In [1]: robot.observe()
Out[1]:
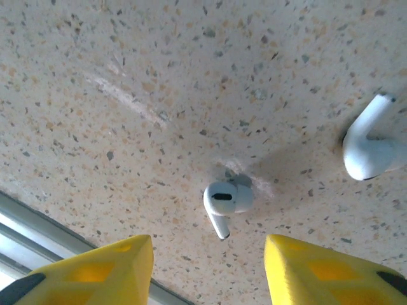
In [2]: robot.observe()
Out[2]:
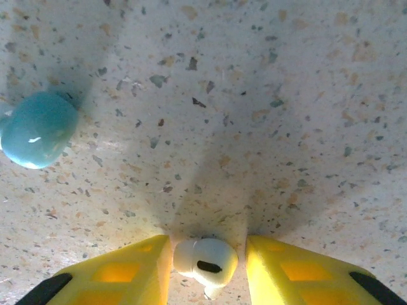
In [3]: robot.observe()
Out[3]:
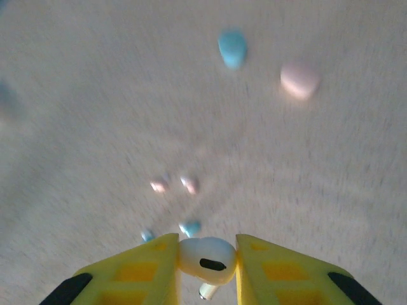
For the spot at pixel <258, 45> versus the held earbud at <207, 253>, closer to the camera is the held earbud at <207, 253>.
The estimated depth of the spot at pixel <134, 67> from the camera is 445mm.
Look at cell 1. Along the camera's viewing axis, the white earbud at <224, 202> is 110mm out.
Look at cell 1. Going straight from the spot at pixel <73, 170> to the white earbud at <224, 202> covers 81mm.
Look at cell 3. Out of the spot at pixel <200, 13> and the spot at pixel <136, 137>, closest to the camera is the spot at pixel <136, 137>.
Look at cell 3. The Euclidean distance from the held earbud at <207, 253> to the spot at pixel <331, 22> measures 462mm.
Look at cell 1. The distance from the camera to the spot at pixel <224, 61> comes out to 96mm.
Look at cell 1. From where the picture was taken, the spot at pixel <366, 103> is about 94mm away.
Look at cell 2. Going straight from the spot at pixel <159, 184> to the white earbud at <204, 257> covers 30mm.
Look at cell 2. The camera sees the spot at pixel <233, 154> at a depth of 74mm.
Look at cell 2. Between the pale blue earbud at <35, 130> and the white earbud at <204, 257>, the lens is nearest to the pale blue earbud.
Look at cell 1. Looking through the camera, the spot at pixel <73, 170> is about 130mm away.
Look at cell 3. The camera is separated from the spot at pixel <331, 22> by 408mm.
